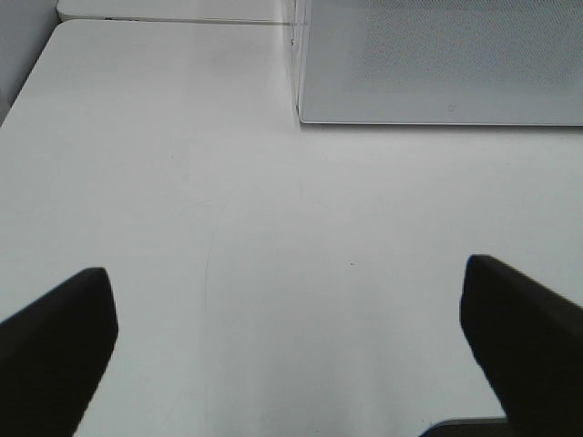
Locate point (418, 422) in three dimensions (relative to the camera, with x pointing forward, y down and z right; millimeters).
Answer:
(337, 167, 96)

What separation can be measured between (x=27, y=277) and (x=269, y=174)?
249 mm

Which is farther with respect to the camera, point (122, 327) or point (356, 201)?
point (356, 201)

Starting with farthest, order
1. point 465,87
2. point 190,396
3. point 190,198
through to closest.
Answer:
1. point 465,87
2. point 190,198
3. point 190,396

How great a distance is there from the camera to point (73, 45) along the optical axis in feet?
2.127

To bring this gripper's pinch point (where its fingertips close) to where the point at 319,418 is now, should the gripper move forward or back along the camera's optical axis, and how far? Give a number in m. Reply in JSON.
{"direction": "forward", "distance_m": 0.215}

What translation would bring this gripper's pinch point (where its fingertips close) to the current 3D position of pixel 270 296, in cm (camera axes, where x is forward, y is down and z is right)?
(27.8, 5.5, -1.7)

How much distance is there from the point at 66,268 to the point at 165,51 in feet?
1.199

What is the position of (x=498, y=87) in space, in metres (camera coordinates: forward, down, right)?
(0.514, -0.126, 0.237)

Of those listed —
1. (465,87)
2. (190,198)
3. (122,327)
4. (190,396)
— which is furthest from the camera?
(465,87)

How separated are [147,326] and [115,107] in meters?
0.304

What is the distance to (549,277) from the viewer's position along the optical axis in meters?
0.426

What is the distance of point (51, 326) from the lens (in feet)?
0.302

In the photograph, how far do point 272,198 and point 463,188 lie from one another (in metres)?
0.209

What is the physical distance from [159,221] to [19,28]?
0.374 metres

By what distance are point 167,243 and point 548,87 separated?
453 millimetres

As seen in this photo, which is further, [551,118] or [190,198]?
[551,118]

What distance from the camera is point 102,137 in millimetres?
525

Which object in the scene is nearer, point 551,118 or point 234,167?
point 234,167

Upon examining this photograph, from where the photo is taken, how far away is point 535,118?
1.807 feet

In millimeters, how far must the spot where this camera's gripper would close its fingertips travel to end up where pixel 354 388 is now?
262

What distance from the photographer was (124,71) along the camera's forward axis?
0.614 m

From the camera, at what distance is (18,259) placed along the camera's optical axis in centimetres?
41.4

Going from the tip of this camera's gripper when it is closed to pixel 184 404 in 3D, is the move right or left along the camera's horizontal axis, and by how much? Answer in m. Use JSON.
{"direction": "left", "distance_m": 0.078}

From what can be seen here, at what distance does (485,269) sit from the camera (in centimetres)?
11.1

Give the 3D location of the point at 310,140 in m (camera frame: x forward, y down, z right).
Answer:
(0.537, -0.069, 0.024)

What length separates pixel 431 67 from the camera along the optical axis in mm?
491
